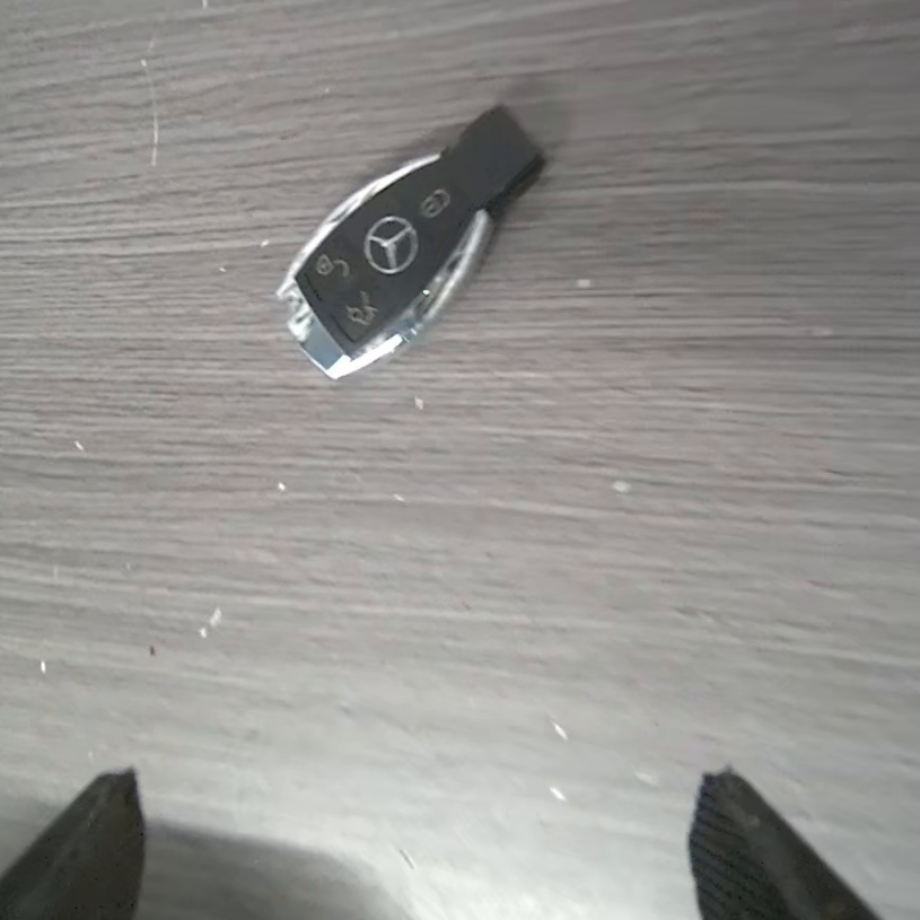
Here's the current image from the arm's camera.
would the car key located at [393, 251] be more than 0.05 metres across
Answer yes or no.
no
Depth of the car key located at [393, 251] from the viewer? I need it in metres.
0.186 metres or so.
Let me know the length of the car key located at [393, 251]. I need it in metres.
close to 0.075 metres
